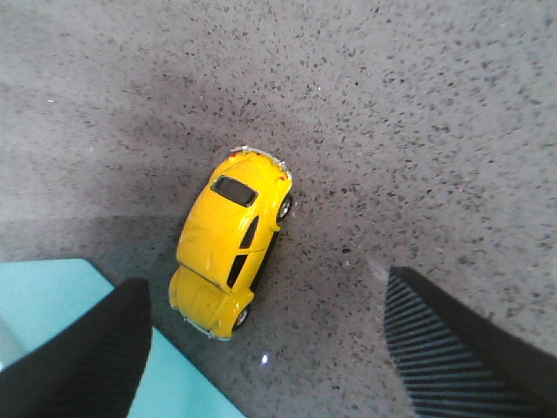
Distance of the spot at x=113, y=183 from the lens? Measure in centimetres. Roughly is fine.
31
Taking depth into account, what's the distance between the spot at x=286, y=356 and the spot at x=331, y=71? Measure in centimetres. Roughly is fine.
17
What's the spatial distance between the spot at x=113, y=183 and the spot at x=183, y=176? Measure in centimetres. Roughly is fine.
6
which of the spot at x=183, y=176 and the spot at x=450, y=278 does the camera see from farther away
spot at x=183, y=176
